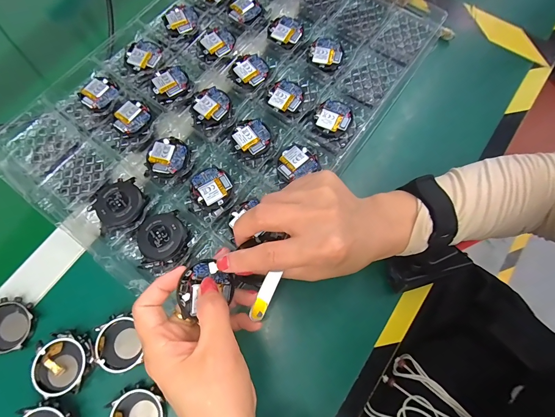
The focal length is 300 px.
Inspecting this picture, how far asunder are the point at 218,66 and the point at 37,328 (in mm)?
325

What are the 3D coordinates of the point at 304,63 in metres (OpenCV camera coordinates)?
(0.032, -0.167, 0.346)

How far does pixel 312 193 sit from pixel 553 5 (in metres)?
0.459

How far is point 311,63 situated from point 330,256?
0.828 feet

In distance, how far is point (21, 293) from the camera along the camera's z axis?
28.8 centimetres

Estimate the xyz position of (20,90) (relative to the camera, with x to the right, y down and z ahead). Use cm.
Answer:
(-45.7, -21.0, 53.2)

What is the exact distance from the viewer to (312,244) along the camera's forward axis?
189 millimetres

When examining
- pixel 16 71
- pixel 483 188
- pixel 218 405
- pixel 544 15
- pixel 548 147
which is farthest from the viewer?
pixel 548 147

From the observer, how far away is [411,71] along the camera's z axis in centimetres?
35.0

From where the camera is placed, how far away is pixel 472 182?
0.846 ft

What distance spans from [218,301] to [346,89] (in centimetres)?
26.6

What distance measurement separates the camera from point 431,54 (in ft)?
1.283

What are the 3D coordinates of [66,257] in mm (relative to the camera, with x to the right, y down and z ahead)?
(-212, 49, 300)

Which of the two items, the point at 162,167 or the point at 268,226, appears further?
the point at 162,167

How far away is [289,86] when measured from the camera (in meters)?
0.334

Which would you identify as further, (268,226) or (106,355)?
(106,355)

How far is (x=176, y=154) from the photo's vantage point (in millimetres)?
308

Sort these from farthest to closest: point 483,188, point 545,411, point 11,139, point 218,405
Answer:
point 11,139, point 545,411, point 483,188, point 218,405

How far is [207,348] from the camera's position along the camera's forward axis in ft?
0.599

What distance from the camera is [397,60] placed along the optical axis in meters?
0.342

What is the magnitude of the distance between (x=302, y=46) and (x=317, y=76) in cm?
4.2

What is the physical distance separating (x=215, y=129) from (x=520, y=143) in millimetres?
910

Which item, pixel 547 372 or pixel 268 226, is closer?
pixel 268 226
